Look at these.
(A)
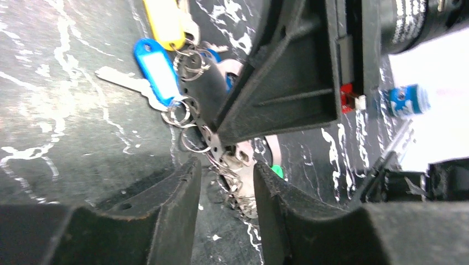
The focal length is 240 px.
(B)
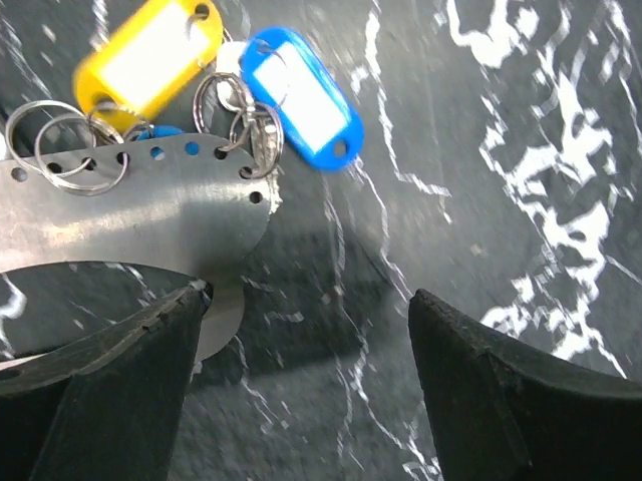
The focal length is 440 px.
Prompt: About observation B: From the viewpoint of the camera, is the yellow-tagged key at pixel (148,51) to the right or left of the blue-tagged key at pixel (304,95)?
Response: Left

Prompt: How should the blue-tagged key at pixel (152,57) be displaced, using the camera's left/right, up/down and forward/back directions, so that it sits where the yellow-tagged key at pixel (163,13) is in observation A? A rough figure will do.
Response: Right: 5 mm; up: 35 mm; forward: 9 mm

